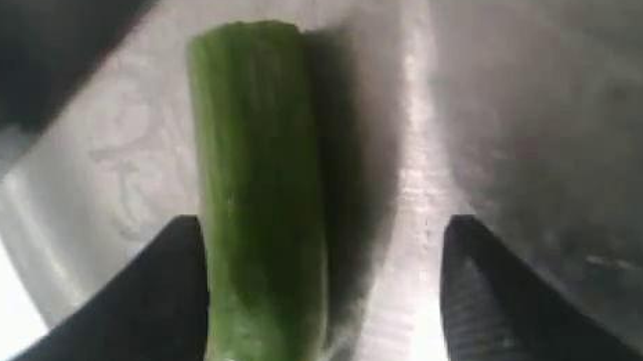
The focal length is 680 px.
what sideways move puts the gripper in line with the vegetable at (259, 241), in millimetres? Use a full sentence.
Measured left/right from the fingertips, the vegetable at (259, 241) sits 12 millimetres to the left.

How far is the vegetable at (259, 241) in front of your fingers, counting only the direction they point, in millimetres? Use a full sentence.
Only counting the approach direction, the vegetable at (259, 241) is forward of the fingertip plane by 9 millimetres.

